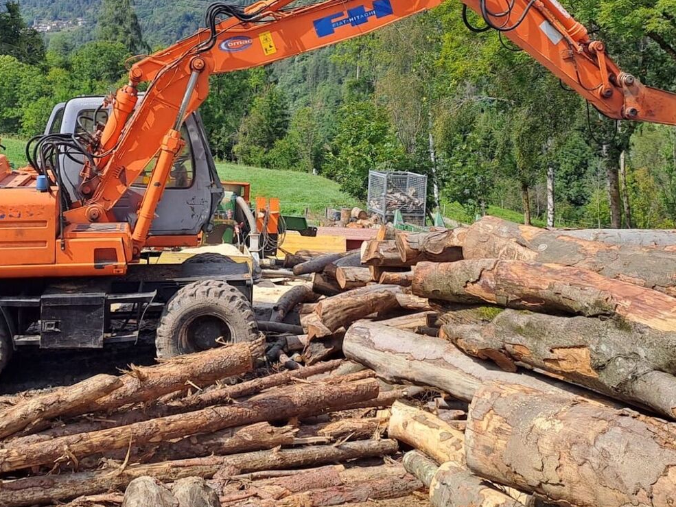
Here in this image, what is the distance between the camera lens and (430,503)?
4.32 m

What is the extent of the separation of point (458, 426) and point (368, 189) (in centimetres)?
1911

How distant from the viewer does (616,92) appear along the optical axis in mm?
7441

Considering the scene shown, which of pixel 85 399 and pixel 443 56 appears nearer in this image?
pixel 85 399

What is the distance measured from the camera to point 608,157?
786 inches

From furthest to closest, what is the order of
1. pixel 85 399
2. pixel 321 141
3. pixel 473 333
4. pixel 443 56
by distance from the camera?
1. pixel 321 141
2. pixel 443 56
3. pixel 473 333
4. pixel 85 399

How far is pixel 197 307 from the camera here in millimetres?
6491

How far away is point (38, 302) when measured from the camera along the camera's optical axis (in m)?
6.47

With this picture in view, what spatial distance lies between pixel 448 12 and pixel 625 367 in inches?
753

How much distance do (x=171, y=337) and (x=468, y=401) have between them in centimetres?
272

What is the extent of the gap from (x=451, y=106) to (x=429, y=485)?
27.4 m

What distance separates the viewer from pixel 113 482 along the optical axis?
4.28m

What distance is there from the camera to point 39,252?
6.40 meters

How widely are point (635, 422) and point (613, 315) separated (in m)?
1.10

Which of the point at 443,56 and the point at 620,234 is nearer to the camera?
the point at 620,234

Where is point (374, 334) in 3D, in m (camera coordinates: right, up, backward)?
(0.30, -0.68, -6.11)

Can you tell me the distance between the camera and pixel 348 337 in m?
6.25

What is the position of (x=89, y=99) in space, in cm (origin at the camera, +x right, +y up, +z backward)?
(-267, 166, -752)

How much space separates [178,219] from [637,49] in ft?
51.1

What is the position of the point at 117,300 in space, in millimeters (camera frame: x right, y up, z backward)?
(-2064, -442, -6607)

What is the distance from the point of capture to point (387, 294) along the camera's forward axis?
6.92 meters

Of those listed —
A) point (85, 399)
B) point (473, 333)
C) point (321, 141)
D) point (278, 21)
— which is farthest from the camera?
point (321, 141)

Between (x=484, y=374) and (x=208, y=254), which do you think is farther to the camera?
(x=208, y=254)
